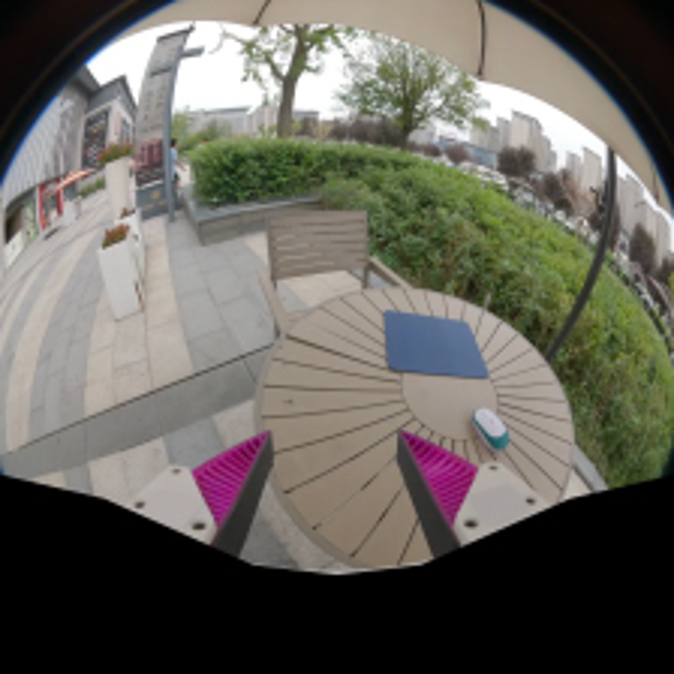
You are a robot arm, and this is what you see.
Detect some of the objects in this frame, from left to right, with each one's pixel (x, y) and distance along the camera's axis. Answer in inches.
white planter: [124, 284], 58.5 in
white planter: [133, 224], 74.1 in
brown wooden chair: [314, 242], 43.2 in
blue mouse pad: [416, 344], 24.2 in
teal and white mouse: [491, 431], 16.3 in

